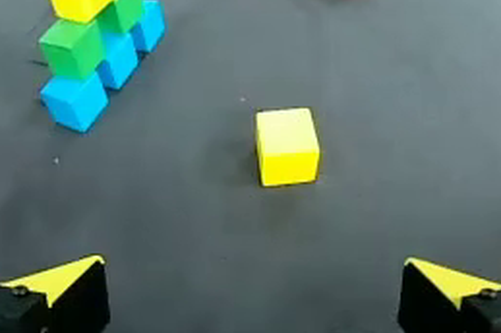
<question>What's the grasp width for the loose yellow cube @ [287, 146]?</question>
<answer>3.2 cm.</answer>
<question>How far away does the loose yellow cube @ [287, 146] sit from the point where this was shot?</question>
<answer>21.0 cm.</answer>
